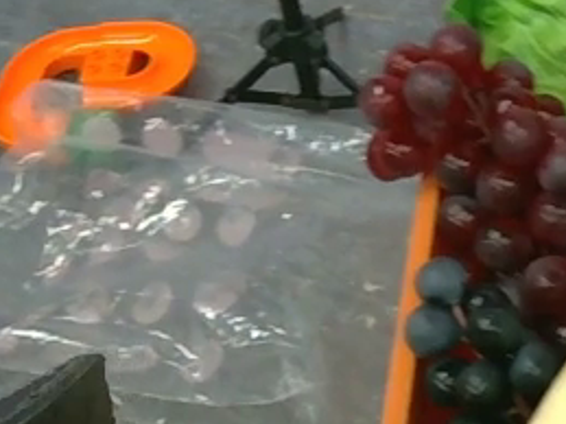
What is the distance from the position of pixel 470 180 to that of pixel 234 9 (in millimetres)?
459

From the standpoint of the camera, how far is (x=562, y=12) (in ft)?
1.26

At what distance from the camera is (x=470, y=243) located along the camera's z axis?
34.8cm

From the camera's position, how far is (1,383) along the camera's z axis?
0.56 metres

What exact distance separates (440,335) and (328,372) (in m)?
0.22

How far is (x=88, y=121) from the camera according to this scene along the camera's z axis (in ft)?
2.16

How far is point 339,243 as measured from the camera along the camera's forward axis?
22.80 inches

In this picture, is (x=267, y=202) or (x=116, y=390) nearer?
(x=116, y=390)

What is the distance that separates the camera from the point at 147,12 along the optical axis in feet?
2.58

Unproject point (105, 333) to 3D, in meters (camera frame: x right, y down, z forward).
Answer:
(-0.101, 0.071, 0.559)

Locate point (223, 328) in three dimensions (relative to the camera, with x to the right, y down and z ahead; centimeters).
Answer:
(-3.3, 6.8, 55.3)

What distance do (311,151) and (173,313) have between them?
0.15 meters

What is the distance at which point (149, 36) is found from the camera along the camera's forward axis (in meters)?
0.72

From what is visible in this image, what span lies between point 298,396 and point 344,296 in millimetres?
69

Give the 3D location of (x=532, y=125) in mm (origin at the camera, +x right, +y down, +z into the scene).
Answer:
(87, -30, 324)

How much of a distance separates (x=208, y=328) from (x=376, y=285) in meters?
0.10

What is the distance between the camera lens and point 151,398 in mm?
538

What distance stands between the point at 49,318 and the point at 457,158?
0.32m

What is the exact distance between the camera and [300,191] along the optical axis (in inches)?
24.15
